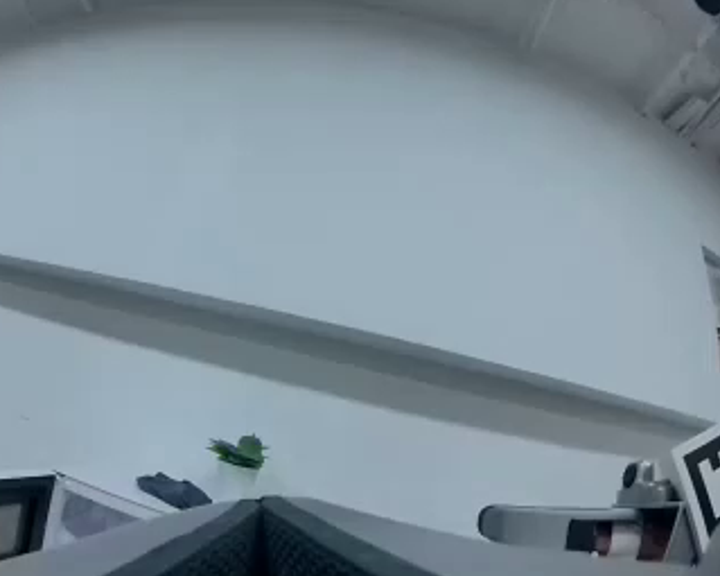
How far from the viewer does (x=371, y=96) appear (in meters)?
1.126

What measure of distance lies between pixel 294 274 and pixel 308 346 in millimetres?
221

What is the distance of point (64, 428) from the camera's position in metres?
0.704

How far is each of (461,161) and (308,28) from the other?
859mm

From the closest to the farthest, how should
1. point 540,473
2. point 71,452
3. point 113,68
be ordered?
point 71,452, point 540,473, point 113,68

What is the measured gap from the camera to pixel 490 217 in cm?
99.8

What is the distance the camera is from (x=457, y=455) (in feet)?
2.954

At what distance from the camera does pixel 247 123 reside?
1017 millimetres

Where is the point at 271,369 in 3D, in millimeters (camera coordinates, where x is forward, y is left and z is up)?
(893, 235, -222)

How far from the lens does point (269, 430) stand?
0.833 metres

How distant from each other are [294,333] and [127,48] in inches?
57.90

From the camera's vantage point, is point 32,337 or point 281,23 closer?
point 32,337

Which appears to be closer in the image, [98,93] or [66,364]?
[66,364]

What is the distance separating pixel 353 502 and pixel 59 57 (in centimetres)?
225.0

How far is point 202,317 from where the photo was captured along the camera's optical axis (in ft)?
2.980

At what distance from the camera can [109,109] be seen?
991 millimetres

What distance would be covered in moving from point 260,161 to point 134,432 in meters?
0.878

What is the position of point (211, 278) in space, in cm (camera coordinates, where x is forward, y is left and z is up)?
(79.7, 36.6, 2.9)

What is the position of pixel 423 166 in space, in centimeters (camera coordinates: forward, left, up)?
(103.2, -19.3, 35.8)

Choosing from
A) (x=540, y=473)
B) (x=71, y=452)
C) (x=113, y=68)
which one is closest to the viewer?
(x=71, y=452)

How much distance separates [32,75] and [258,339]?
5.732 ft

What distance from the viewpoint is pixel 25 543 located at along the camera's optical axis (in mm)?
331

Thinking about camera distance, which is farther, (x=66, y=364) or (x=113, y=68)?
(x=113, y=68)
